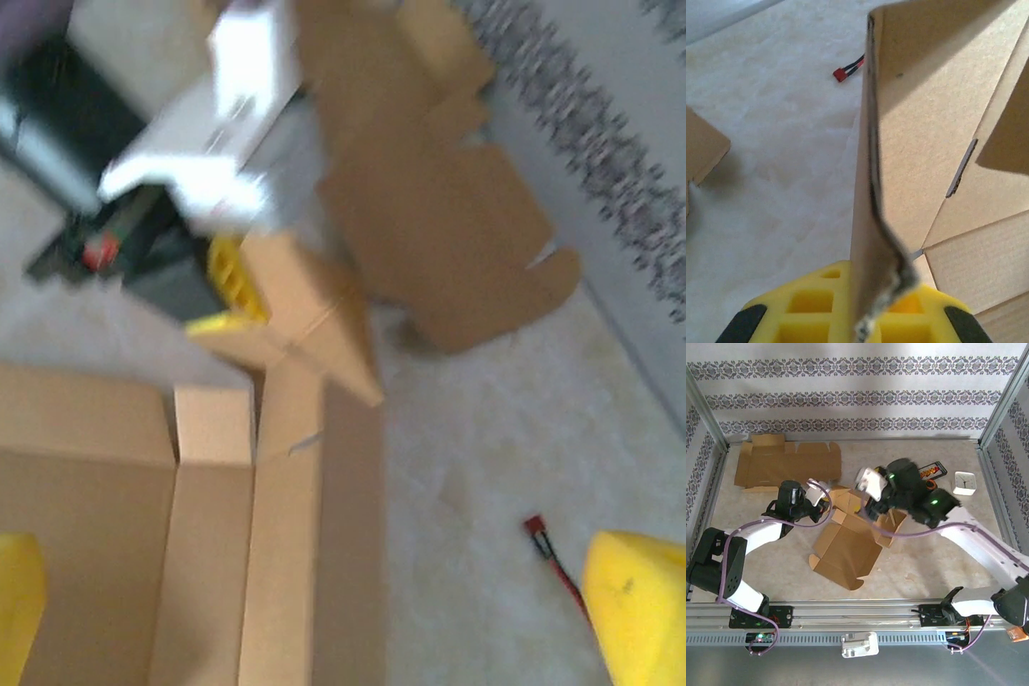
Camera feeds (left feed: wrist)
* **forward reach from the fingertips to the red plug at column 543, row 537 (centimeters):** 24.3
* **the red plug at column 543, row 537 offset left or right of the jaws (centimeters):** right 17.2
